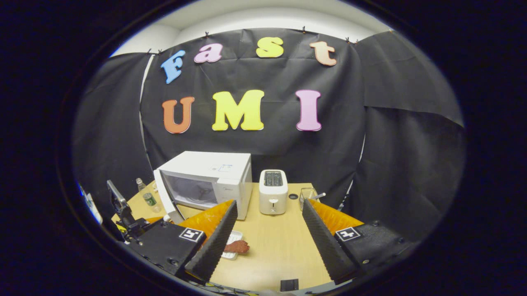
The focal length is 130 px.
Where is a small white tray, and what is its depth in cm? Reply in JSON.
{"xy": [235, 237], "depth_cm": 40.4}
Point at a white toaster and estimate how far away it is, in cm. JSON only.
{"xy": [273, 181], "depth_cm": 59.2}
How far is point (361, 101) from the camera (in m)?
0.719
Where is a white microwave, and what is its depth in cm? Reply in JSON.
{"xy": [204, 179], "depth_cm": 45.6}
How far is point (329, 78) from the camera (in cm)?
70.1
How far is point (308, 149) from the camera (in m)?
0.873
